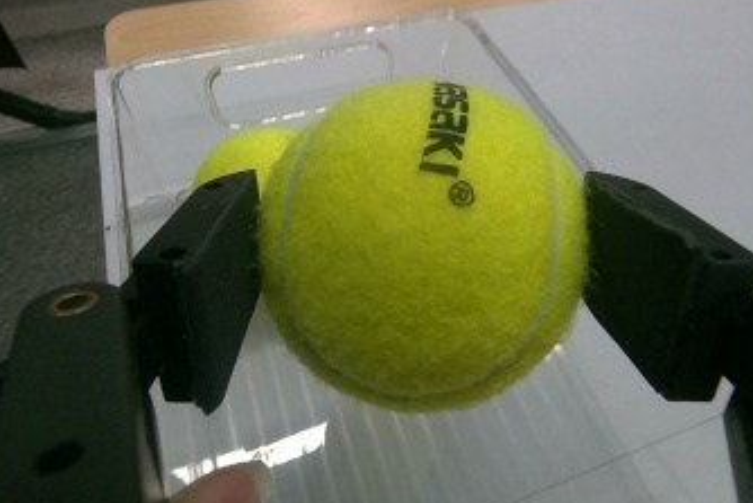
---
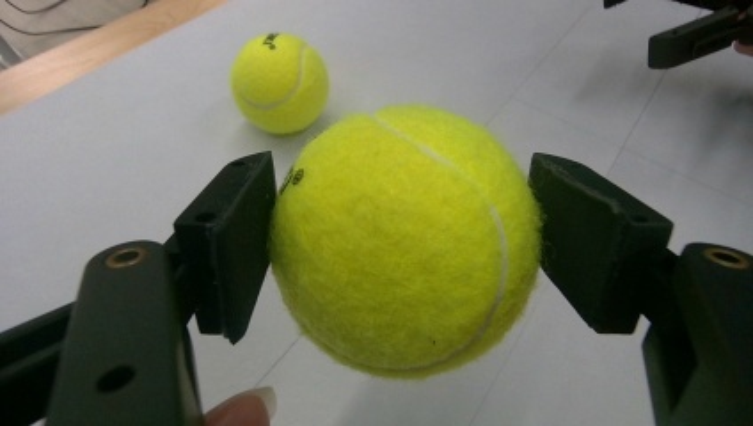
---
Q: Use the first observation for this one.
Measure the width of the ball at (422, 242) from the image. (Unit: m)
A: 0.065
